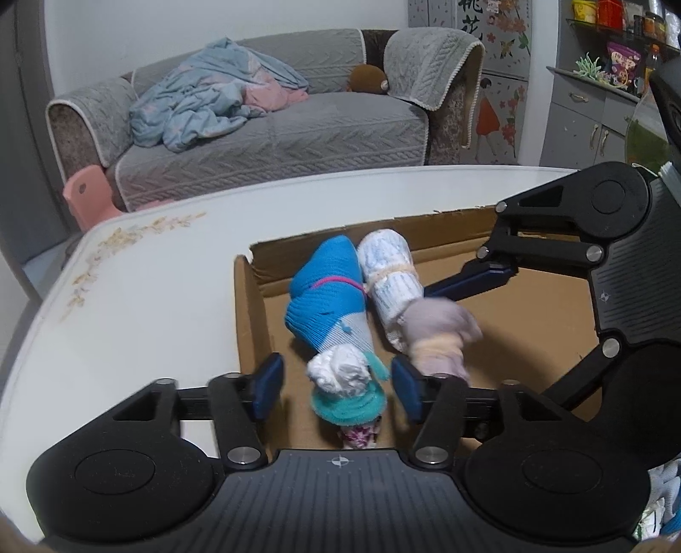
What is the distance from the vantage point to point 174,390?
0.091 metres

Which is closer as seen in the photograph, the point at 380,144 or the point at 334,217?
the point at 334,217

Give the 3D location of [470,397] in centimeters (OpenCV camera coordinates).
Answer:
(4.3, 3.6, 9.4)

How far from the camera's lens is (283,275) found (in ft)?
0.851

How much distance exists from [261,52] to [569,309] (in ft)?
5.204

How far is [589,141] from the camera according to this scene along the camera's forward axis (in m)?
0.981

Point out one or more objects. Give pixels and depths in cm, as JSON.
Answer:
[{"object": "open cardboard box", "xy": [251, 306], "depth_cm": 19.8}, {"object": "pink stool", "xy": [85, 187], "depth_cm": 72.9}, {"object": "white roll", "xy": [392, 272], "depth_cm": 21.4}, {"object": "white table", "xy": [128, 298], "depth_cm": 27.2}, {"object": "lilac-grey roll", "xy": [439, 336], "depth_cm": 16.5}, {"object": "grey sofa", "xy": [256, 141], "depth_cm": 96.4}]

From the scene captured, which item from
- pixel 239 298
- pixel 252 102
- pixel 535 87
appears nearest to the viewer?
pixel 239 298

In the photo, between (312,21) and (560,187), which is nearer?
(560,187)

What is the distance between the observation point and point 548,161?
1.272 m

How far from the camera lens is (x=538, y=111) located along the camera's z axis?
1213mm

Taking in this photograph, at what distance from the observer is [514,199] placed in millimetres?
145

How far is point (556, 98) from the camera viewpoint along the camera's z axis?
3.489ft

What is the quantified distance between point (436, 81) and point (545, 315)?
41.15 inches

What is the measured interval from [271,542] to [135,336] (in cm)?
26.1

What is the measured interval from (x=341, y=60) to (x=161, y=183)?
1.029 meters

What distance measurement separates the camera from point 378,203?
37.4 cm

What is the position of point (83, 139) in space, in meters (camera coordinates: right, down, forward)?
(-0.893, -0.518, 0.756)
